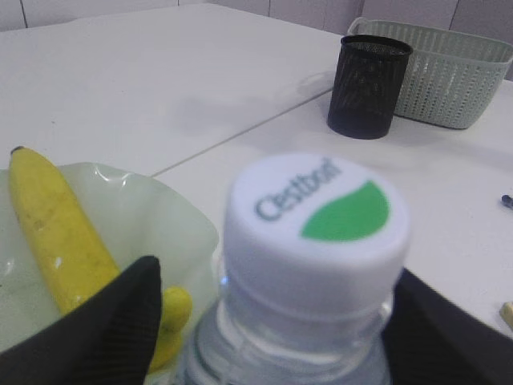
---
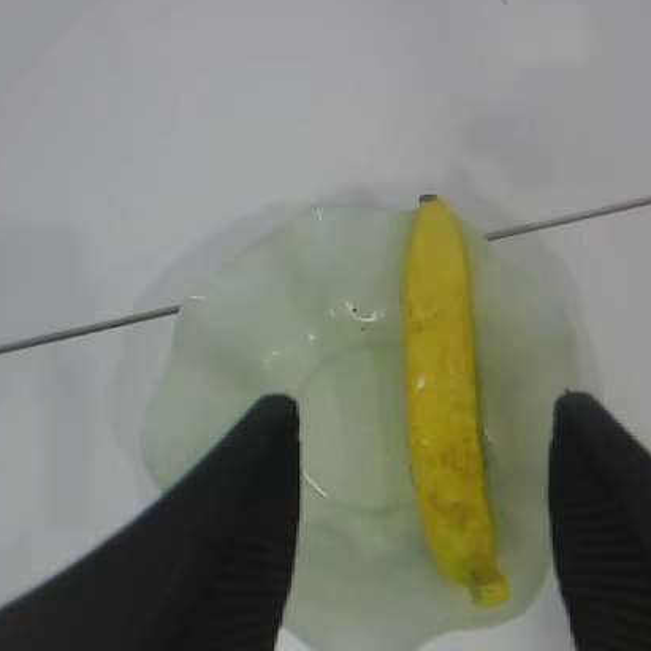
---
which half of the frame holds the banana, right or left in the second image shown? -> right
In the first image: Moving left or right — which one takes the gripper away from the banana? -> right
